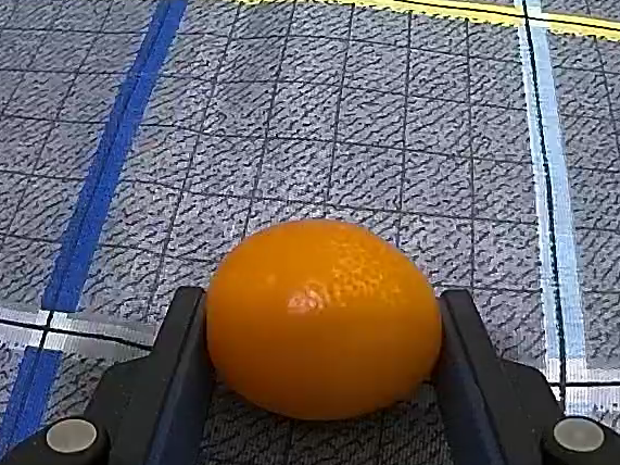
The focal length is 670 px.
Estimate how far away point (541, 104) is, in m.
0.164
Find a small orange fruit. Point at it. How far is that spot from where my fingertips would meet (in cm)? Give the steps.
Where the fingertips would meet: at (323, 324), depth ≈ 12.9 cm
Small orange fruit: at (325, 325), depth ≈ 9.6 cm
Forward = object depth - fingertip depth = 9.6 - 12.9 = -3.3 cm
Right of the fingertips ≈ 0.0 cm
Down from the fingertips ≈ -0.9 cm
Total distance = √(forward² + right² + down²) = √((-3.3)² + 0.0² + (-0.9)²) = 3.4 cm
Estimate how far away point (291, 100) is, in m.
0.164
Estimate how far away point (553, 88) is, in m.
0.168
